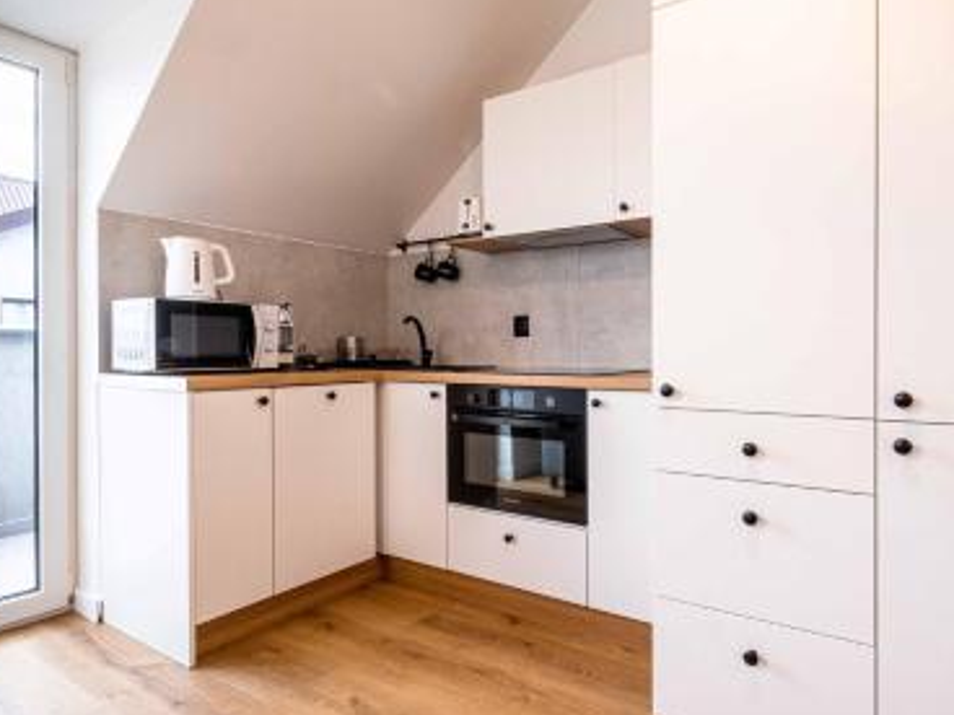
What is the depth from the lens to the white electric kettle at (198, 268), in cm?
233.4
